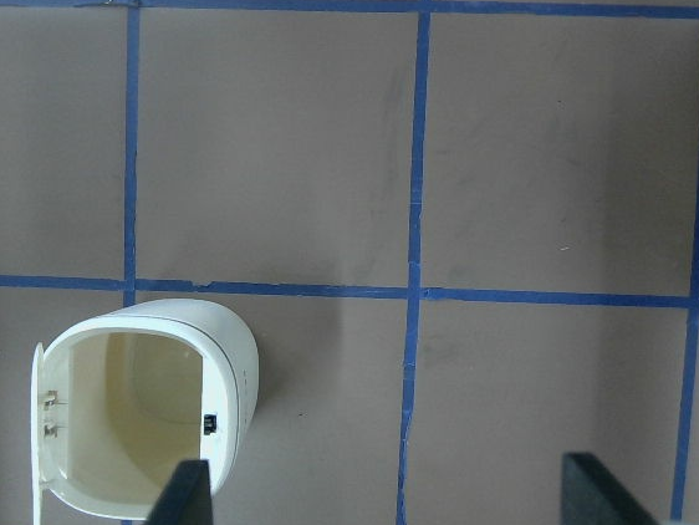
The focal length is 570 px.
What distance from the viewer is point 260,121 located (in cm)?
48.0

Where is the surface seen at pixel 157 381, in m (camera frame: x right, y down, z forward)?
(-0.166, 0.102, 0.495)

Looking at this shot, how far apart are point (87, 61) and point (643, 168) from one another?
47.3cm

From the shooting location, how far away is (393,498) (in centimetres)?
50.6

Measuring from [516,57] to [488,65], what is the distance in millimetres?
24

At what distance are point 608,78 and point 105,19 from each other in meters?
0.421

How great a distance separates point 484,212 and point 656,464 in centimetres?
26.5

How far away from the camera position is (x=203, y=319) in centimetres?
39.8

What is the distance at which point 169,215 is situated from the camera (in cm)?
48.8

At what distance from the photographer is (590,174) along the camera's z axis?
1.574ft

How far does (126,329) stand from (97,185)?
7.19 inches

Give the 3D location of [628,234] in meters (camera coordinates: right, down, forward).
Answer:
(0.234, -0.023, 0.483)

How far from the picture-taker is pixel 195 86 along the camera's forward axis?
0.479 m

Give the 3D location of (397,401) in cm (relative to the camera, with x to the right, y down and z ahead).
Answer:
(4.1, 12.0, 49.9)

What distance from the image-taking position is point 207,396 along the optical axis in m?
0.359

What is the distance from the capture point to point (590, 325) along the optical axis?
49.0 cm

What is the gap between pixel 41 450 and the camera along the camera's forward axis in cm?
35.9

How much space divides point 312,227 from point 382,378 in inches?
5.66
